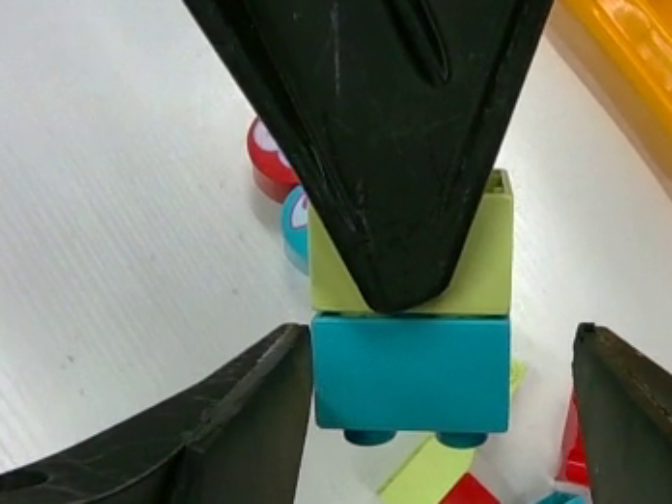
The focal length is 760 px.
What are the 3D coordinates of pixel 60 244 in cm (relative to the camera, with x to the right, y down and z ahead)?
(-12.0, -0.4, 35.3)

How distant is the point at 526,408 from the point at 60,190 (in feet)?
0.76

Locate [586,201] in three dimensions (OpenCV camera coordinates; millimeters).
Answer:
(122, -25, 360)

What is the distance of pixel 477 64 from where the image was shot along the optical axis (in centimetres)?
9.9

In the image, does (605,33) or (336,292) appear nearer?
(336,292)

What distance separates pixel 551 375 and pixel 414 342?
0.783 ft

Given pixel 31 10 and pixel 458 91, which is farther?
pixel 31 10

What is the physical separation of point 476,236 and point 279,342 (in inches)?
1.71

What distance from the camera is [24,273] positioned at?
349 millimetres

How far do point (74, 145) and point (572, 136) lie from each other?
23.7 centimetres

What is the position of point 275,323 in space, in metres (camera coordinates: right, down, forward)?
(-0.026, 0.031, 0.344)

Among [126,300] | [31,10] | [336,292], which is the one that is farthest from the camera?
[31,10]

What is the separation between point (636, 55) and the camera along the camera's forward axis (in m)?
0.34

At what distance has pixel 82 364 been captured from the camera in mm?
340

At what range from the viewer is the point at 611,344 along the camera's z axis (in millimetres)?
124

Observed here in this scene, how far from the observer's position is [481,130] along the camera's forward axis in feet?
0.33

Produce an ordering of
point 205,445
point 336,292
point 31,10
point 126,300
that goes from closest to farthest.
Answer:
point 205,445
point 336,292
point 126,300
point 31,10

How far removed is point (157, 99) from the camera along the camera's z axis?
371mm

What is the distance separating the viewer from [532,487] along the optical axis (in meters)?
0.33

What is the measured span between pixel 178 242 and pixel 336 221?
25.2 cm

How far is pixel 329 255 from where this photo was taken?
12.0 cm

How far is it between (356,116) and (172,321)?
255 mm

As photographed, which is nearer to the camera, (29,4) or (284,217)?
(284,217)
